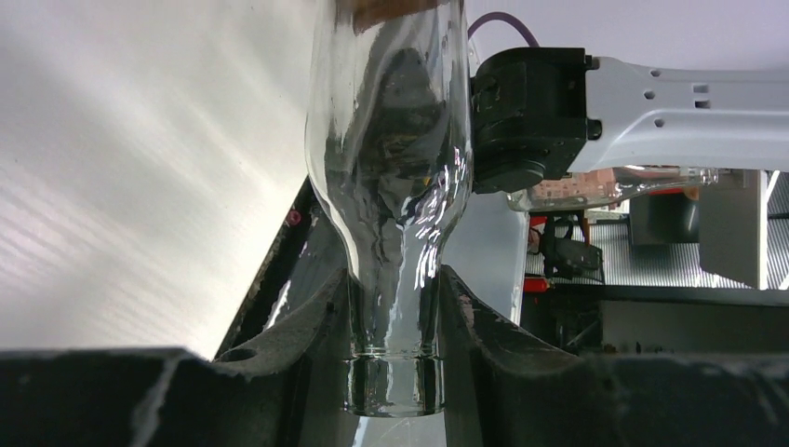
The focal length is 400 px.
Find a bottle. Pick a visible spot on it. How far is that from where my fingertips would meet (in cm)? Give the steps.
Where the fingertips would meet: pixel (395, 275), depth: about 14.9 cm
Bottle: pixel (598, 188), depth: about 69.3 cm
Forward = object depth - fingertip depth = 69.3 - 14.9 = 54.4 cm
Right of the fingertips: about 34.4 cm
Down from the fingertips: about -8.1 cm
Total distance = sqrt(forward^2 + right^2 + down^2) = sqrt(54.4^2 + 34.4^2 + (-8.1)^2) = 64.9 cm
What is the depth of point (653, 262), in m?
3.850
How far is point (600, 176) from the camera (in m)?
0.688
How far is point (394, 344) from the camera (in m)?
0.117
